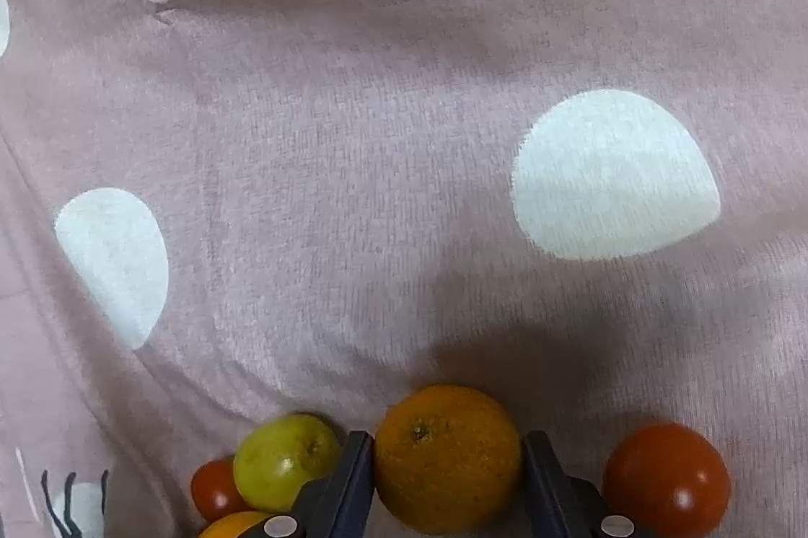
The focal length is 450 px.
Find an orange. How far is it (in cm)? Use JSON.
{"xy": [448, 460], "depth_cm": 10.1}
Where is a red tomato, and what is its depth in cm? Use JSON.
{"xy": [216, 496], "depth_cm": 13.8}
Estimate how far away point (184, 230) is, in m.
0.16
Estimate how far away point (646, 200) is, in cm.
9.6
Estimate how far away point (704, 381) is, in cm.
8.5
